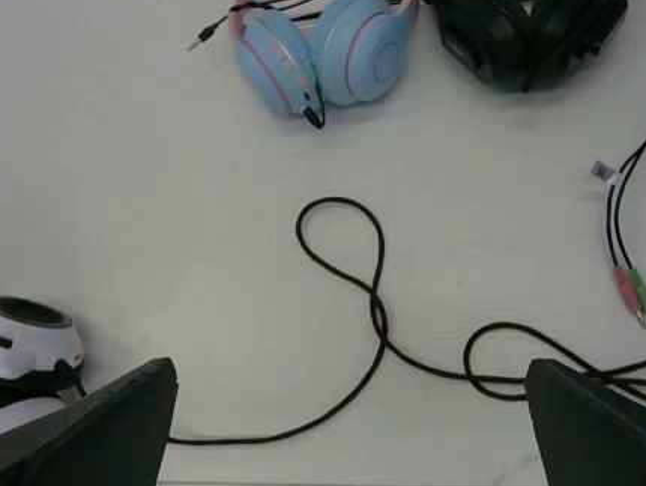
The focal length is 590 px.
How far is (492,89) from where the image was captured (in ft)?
1.603

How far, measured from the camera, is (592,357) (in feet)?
1.328

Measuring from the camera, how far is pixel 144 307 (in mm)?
519

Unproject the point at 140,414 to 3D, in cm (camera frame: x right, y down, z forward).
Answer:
(-3.8, 3.6, 12.5)

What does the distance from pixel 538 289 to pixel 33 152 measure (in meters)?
0.498

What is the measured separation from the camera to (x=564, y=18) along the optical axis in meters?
0.415

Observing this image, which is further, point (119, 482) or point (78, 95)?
point (78, 95)

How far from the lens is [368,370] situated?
1.458ft

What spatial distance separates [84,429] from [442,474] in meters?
0.360

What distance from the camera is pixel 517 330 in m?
0.425

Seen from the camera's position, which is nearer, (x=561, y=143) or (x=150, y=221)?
(x=561, y=143)

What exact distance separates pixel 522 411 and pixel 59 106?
52.5 centimetres

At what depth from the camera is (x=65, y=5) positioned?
65.8cm

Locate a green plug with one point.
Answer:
(643, 295)

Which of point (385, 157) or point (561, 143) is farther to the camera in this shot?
point (385, 157)

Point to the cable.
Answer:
[370, 291]

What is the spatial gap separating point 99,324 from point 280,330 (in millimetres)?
169

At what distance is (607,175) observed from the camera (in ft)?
1.444

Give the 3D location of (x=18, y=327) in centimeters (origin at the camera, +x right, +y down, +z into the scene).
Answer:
(-22.8, 6.4, 45.2)
